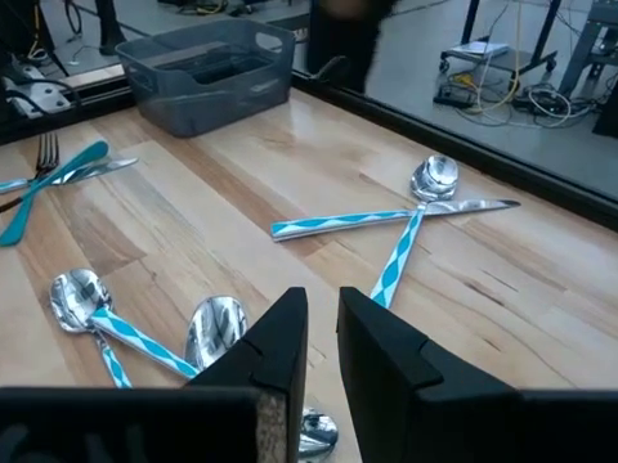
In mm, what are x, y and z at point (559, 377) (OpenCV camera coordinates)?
(149, 87, 255)

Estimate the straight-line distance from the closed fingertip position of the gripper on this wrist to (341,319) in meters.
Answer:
0.012

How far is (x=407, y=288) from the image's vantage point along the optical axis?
0.309m

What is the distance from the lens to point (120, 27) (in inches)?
137.89

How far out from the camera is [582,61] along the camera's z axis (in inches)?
98.92

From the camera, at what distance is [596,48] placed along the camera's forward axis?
2507 mm

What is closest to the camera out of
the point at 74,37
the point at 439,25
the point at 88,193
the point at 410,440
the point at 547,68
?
the point at 410,440

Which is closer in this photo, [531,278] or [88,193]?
[531,278]

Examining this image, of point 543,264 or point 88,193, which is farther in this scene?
point 88,193

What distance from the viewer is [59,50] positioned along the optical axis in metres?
3.359

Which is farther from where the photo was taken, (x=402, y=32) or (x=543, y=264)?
(x=402, y=32)

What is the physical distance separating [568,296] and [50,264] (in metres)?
0.392

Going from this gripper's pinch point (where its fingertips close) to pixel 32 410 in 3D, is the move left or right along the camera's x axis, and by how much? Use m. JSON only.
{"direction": "left", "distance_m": 0.027}

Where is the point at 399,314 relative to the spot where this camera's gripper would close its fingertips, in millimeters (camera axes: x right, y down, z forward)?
(58, 38, 181)

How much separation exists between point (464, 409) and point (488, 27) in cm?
372.7

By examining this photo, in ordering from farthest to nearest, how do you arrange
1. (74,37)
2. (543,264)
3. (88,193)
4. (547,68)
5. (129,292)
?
(74,37)
(547,68)
(88,193)
(543,264)
(129,292)

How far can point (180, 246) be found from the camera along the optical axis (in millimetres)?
341

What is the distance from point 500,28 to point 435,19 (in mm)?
1045

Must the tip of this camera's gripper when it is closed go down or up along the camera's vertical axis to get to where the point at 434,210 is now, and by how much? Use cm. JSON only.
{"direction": "up", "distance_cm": 3.7}

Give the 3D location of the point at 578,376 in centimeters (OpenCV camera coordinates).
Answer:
(16.1, 8.7, 25.6)

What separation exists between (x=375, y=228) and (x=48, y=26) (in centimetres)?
426.4

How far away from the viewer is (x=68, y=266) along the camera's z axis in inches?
12.57

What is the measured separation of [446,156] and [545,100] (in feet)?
8.364

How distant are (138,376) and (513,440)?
25.2cm

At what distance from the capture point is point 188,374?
240 mm

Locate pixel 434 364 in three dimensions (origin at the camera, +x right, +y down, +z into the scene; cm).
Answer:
(2.0, 2.1, 6.7)

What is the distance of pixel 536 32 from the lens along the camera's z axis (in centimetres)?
296.1
